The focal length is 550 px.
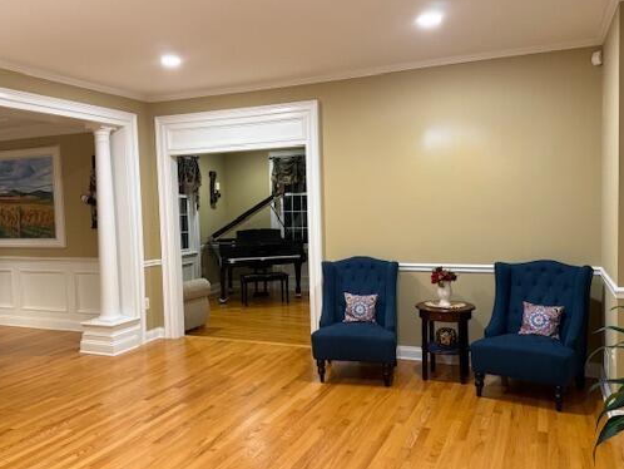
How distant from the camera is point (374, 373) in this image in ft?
15.3

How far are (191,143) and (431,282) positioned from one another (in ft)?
9.39

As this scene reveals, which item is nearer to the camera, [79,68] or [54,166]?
[79,68]

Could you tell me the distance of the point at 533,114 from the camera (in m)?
4.51

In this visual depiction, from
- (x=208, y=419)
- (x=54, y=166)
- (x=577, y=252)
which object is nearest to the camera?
(x=208, y=419)

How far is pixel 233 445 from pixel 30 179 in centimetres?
489

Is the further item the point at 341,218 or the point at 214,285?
the point at 214,285

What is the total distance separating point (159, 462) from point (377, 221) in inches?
111

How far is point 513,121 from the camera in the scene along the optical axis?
4.57m

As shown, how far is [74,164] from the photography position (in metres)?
6.40

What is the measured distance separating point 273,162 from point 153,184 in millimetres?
3593

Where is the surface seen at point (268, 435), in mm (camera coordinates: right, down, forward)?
(-268, 1241, 3403)

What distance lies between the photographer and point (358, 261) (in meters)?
4.94

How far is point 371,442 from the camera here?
130 inches

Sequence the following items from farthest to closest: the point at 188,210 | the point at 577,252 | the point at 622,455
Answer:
the point at 188,210
the point at 577,252
the point at 622,455

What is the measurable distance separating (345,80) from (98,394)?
341cm

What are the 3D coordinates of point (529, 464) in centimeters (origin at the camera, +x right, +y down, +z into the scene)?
(115, 122, 298)

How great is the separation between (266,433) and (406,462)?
2.94 ft

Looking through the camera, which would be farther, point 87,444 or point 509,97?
point 509,97

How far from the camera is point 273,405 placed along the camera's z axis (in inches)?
154

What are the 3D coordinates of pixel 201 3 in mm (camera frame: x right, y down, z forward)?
(-649, -1351, 3215)

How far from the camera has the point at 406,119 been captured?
4.90m

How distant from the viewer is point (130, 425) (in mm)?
3598
